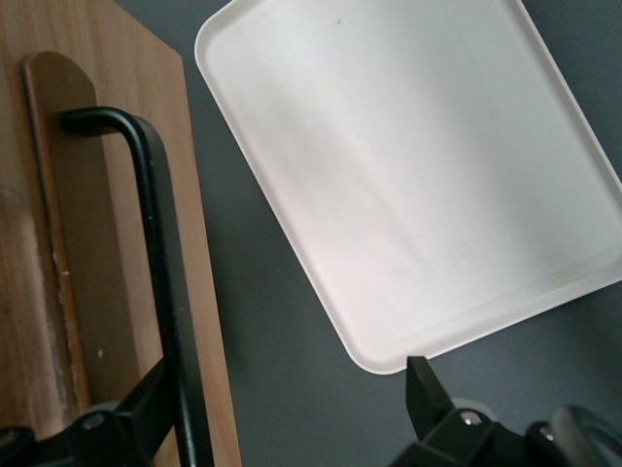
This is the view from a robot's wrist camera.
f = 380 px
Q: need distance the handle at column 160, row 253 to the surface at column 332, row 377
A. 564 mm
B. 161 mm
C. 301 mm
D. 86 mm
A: C.
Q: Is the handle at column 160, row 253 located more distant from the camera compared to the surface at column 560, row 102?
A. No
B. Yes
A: A.
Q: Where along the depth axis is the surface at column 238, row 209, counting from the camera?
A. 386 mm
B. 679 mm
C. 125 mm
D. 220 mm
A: A.
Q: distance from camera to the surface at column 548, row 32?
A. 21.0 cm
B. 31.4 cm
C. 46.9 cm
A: B.
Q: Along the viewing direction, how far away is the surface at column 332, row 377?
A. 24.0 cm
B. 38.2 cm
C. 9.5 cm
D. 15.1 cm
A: B.
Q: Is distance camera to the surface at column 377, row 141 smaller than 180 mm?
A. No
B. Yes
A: A.
